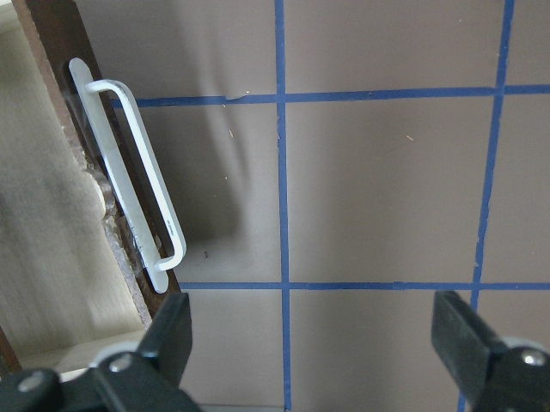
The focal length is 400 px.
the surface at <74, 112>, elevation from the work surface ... 0.175 m
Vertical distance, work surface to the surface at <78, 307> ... 0.116 m
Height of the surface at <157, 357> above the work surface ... 0.380 m
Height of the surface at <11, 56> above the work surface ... 0.117 m
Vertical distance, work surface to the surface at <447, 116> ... 0.000 m
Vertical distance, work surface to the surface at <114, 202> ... 0.168 m
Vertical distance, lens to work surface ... 0.465 m
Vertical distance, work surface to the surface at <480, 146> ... 0.000 m
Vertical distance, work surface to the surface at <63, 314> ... 0.117 m
